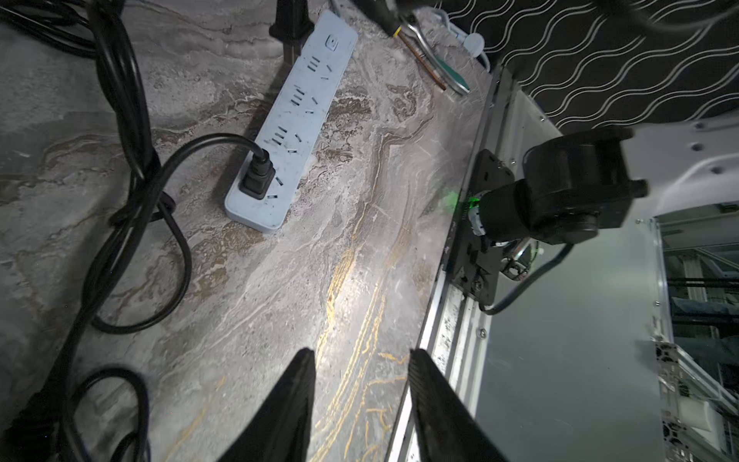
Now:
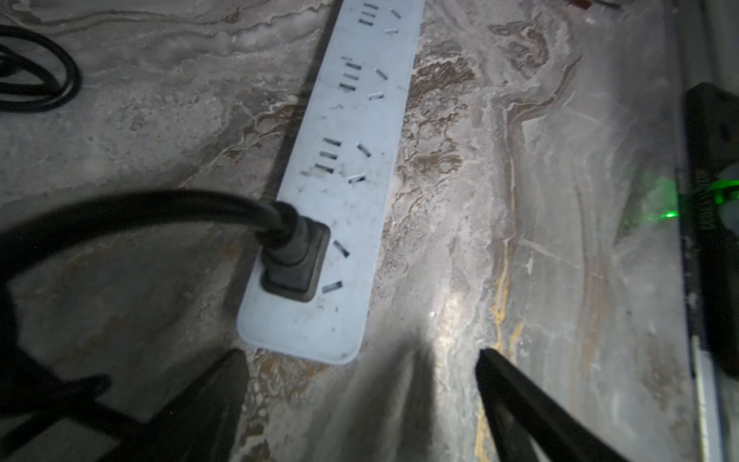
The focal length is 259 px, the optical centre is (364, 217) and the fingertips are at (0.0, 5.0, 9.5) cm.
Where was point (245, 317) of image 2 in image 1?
[229, 199]
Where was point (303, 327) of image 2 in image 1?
[256, 210]
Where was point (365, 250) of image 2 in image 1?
[290, 184]
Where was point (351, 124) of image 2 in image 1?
[294, 123]
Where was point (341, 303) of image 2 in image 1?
[276, 204]
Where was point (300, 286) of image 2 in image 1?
[258, 191]
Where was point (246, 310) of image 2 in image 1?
[229, 197]
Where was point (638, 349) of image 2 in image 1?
[415, 265]
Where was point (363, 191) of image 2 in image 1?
[294, 157]
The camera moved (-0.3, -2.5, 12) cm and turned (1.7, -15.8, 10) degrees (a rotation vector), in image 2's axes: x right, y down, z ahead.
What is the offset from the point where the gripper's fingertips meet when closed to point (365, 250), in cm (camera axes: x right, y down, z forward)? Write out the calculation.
Match in image 1: (290, 184)
Lens distortion: small, but non-square pixels can throw off triangulation
Estimated depth ≈ 10.3 cm
Right of the camera = (x − centre x) × depth ÷ focal length = (365 − 364) × 10.3 ÷ 259 = 0.0 cm
Down from the camera = (y − centre y) × depth ÷ focal length = (250 − 217) × 10.3 ÷ 259 = 1.3 cm
From the fingertips = (right, down, depth) − fingertips = (0.0, 1.3, 10.3) − (0.0, 5.0, 9.5) = (0.0, -3.7, 0.8) cm
Between the fingers? no
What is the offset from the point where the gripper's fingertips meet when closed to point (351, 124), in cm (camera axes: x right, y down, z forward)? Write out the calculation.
Match in image 1: (294, 123)
Lens distortion: small, but non-square pixels can throw off triangulation
Estimated depth ≈ 12.0 cm
Right of the camera ≈ -0.6 cm
Down from the camera ≈ -4.0 cm
From the fingertips = (right, down, depth) − fingertips = (-0.6, -4.0, 12.0) − (0.0, 5.0, 9.5) = (-0.6, -9.0, 2.5) cm
Between the fingers? no
